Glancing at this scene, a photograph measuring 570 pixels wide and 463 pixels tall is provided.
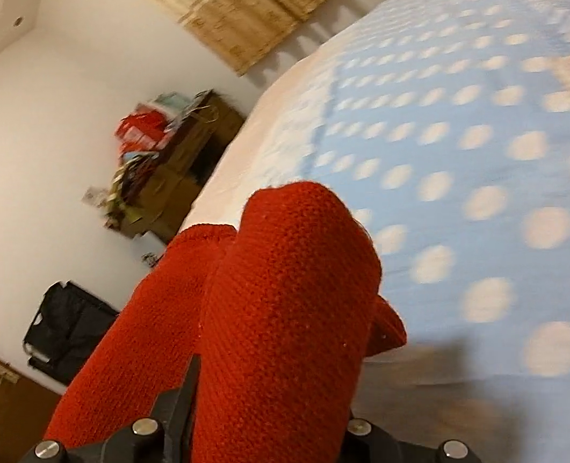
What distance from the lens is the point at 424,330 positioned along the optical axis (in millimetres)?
175

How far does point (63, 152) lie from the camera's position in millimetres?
1983

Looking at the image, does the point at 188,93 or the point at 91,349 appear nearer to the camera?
the point at 91,349

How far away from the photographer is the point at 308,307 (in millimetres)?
70

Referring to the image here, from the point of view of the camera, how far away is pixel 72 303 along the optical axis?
1.681 m

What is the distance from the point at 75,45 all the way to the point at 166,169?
5.790ft

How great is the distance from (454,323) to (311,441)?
0.136m

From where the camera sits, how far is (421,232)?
22.5cm

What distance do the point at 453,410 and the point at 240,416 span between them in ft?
0.422

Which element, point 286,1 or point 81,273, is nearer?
point 286,1

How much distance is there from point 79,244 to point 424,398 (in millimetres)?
2284

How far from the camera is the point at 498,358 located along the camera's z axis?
129 mm

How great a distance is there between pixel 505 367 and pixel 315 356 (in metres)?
0.121

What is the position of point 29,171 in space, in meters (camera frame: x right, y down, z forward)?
(-1.763, -0.504, 1.790)

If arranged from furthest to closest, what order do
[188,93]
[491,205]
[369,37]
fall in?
[188,93] → [369,37] → [491,205]

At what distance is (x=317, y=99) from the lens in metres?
0.624

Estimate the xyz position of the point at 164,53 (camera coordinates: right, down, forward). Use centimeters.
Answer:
(-86.3, -139.8, 214.4)

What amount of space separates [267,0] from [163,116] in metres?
1.213

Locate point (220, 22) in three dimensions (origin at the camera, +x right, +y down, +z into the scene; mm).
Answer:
(-365, -1376, 1805)

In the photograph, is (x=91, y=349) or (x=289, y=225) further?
(x=91, y=349)

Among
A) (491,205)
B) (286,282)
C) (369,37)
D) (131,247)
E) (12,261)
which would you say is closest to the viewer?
(286,282)

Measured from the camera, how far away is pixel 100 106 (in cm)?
224.8

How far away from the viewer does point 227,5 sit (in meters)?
1.691
